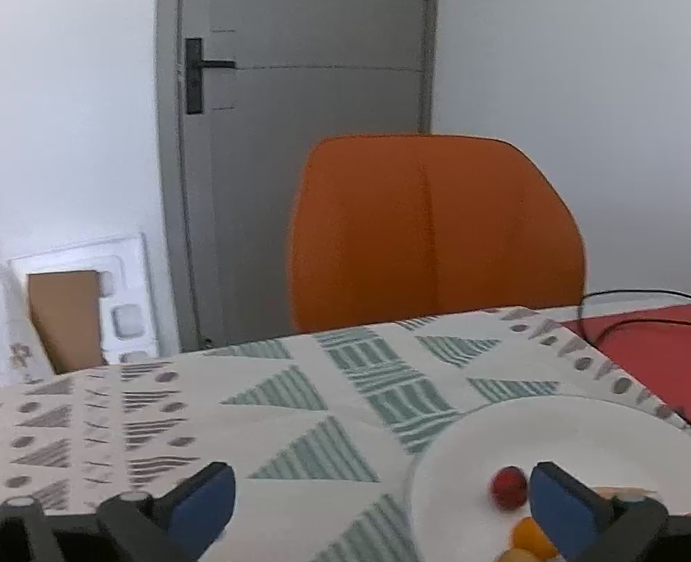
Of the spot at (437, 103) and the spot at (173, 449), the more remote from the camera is the spot at (437, 103).
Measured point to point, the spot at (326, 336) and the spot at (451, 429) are 0.2 metres apart.
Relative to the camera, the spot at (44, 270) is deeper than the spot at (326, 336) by 0.9 metres.
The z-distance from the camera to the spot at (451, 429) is 0.3 metres.
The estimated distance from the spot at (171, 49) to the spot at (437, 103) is 0.9 metres.
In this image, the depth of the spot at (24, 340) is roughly 1.3 metres.
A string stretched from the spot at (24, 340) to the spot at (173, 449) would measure 1.3 metres.
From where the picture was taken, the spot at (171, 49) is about 1.4 metres away.
